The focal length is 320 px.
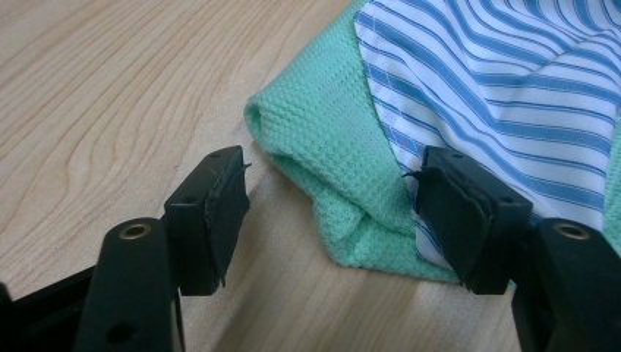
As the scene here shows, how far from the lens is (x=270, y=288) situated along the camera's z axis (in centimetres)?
9.6

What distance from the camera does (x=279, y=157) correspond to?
9.2 cm

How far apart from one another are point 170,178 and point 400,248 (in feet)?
0.263

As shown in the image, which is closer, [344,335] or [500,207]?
[500,207]

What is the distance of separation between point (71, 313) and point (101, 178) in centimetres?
6.2

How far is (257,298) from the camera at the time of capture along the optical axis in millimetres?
95

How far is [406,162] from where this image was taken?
9.5 cm

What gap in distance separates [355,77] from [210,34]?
0.077 meters

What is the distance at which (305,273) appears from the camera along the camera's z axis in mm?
99

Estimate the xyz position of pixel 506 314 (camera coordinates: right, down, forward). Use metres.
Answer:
(0.059, 0.042, 0.096)

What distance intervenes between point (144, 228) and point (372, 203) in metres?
0.056

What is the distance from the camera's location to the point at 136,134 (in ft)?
0.385

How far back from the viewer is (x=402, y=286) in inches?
3.86

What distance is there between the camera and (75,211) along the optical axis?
10.4cm

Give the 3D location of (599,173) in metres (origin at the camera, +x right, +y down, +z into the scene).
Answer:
(0.082, -0.001, 0.089)

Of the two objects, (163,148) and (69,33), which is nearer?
(163,148)

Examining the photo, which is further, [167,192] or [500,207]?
[167,192]

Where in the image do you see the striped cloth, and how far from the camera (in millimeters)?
[513,88], 108 millimeters
